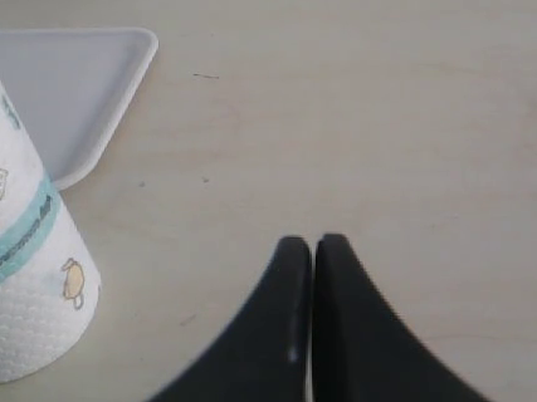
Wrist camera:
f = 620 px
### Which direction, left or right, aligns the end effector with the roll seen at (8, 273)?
Left

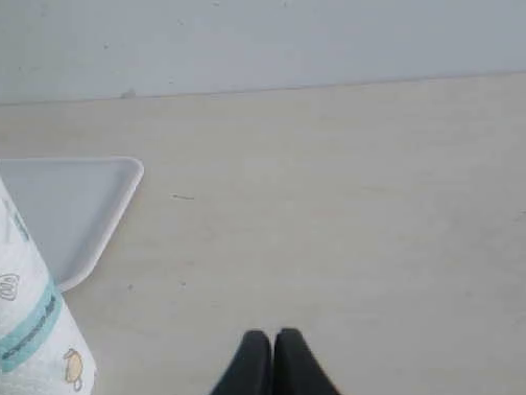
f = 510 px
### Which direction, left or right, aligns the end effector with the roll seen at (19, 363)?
Left

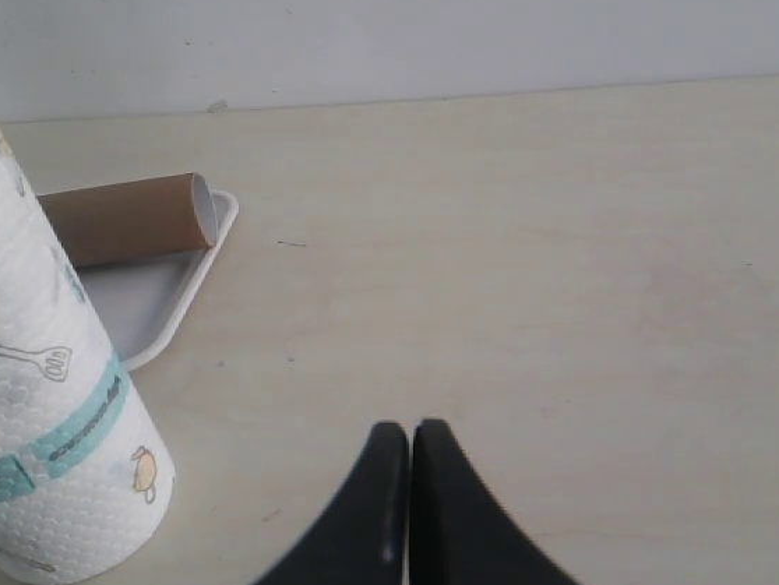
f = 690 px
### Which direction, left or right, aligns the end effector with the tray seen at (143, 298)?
Left

